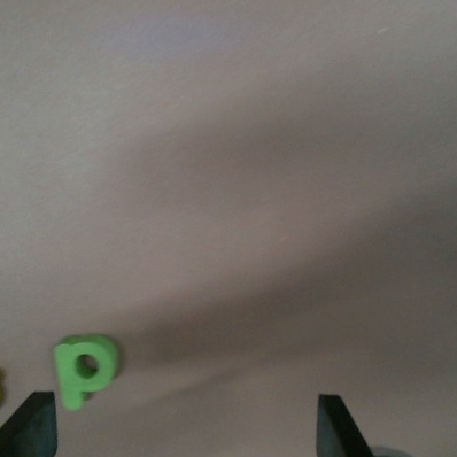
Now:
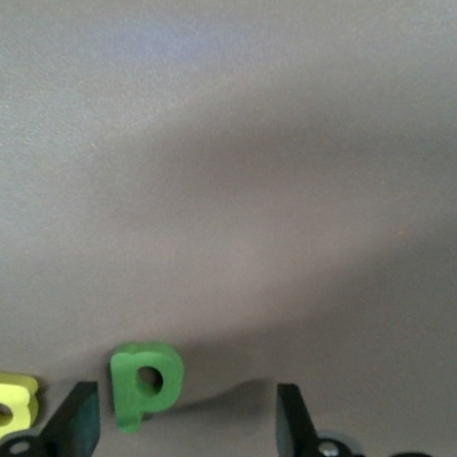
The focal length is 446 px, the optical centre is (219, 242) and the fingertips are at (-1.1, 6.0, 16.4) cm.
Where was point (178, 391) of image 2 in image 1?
[112, 373]
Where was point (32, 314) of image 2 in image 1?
out of view
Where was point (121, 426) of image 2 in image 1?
[65, 404]
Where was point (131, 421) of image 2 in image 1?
[74, 400]
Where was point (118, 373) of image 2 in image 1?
[61, 361]
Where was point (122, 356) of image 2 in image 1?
[63, 347]
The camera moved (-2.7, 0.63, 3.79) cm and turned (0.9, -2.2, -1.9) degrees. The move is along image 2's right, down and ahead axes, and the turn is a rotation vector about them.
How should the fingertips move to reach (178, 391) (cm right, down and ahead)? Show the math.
Same point in image 1: (112, 373)
Lens distortion: small
Corrected for the turn = (112, 373) rotated by (-0.9, 2.2, 1.9) degrees = (125, 376)
Parallax in x = 125 - 178 = -53 px
Pixels from centre = 125 - 219 = -94 px
Depth = (focal length · move right - pixels from centre · move ahead) / parallax = (446 · (-2.7) - (-94) · 3.79) / (-53) = (-1204.2 - (-356.26)) / (-53) = -847.94 / (-53) = 16.0 cm
Right of the camera = (x - centre x) · depth / focal length = (178 - 219) · 16.0 / 446 = -1.5 cm
Down from the camera = (y - centre y) · depth / focal length = (391 - 242) · 16.0 / 446 = 5.3 cm
Offset = (right, down, depth) - fingertips = (-1.5, 5.3, 16.0) - (-1.1, 6.0, 16.4) = (-0.4, -0.7, -0.4) cm
Between the fingers? yes
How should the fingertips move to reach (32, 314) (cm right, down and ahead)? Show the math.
Same point in image 1: out of view, so can't triangulate
Depth ≈ 15.6 cm
Right of the camera = (x - centre x) · depth / focal length = (32 - 219) · 15.6 / 446 = -6.5 cm
Down from the camera = (y - centre y) · depth / focal length = (314 - 242) · 15.6 / 446 = 2.5 cm
Offset = (right, down, depth) - fingertips = (-6.5, 2.5, 15.6) - (-1.1, 6.0, 16.4) = (-5.4, -3.5, -0.8) cm
Between the fingers? no
